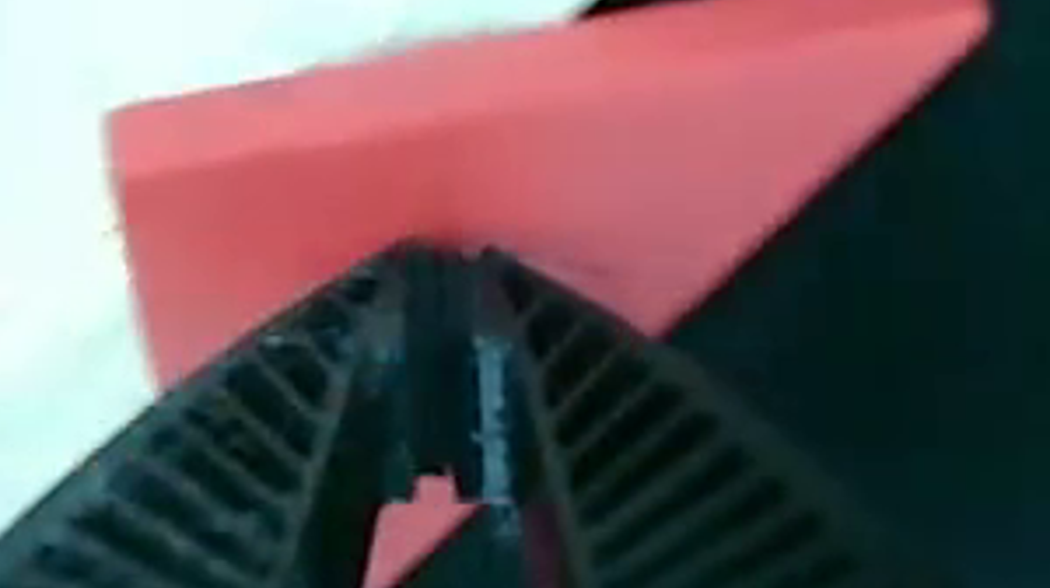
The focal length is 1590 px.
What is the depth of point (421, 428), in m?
0.122
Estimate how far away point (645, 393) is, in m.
0.107
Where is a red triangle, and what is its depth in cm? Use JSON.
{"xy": [610, 117], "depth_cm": 12.7}
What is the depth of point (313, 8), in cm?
12.9
